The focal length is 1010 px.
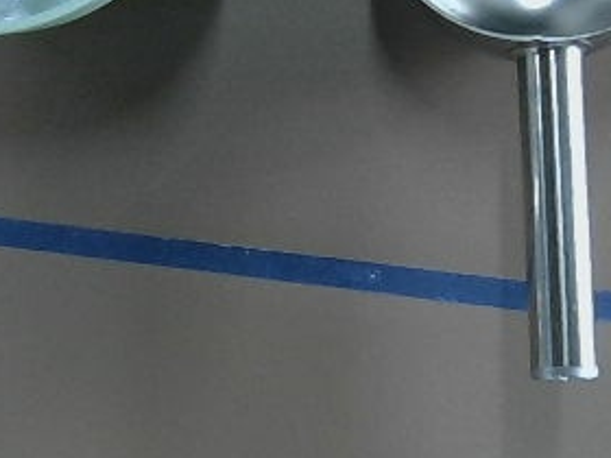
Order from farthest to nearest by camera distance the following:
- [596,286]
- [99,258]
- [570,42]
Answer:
[99,258] → [596,286] → [570,42]

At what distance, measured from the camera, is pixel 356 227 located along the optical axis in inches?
13.23

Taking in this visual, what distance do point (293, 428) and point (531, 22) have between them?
0.153 metres

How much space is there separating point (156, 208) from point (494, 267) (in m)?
0.115

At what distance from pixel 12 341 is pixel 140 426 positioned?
0.053 m

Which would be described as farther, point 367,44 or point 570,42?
point 367,44

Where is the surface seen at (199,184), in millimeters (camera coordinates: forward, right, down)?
(344, -35, -15)

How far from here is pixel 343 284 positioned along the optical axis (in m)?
0.337

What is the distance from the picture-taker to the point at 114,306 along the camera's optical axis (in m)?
0.348

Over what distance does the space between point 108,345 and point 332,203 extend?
0.299ft

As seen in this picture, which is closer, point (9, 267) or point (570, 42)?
point (570, 42)

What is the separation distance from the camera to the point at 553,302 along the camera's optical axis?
276 millimetres

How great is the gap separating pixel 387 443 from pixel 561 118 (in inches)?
4.92

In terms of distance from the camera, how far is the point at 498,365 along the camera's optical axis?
1.082 feet

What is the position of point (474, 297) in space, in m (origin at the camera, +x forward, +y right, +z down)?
(0.331, 0.056, 0.023)

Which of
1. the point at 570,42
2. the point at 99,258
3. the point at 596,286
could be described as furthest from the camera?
the point at 99,258

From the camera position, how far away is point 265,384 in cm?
34.1

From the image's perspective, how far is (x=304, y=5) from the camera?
0.338 meters

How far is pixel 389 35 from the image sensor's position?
33.4cm

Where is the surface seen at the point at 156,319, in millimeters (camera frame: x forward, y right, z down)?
(346, -51, 31)

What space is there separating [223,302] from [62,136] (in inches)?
3.10

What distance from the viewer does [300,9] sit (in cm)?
33.8

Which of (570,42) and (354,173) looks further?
(354,173)
